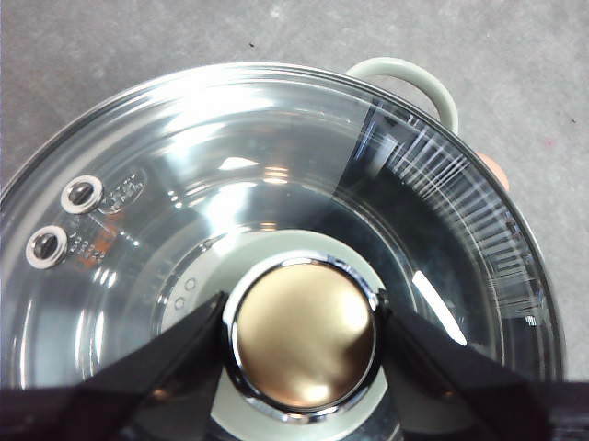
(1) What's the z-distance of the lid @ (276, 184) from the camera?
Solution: 0.216 metres
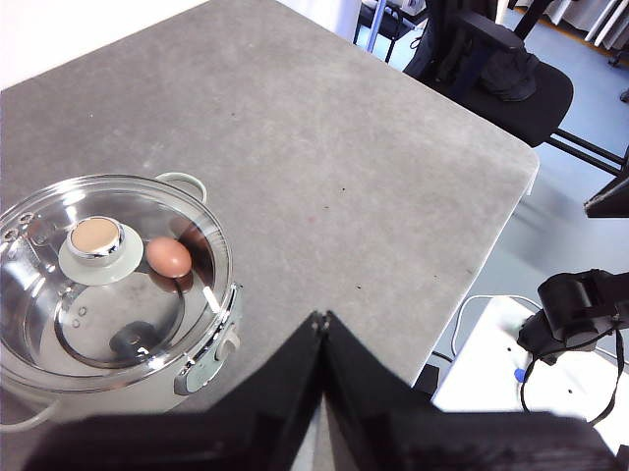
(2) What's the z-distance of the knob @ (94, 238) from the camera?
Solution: 0.388 metres
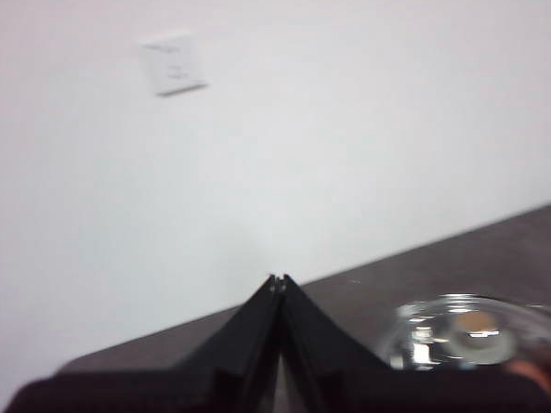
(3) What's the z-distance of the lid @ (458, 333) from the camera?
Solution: 0.462 metres
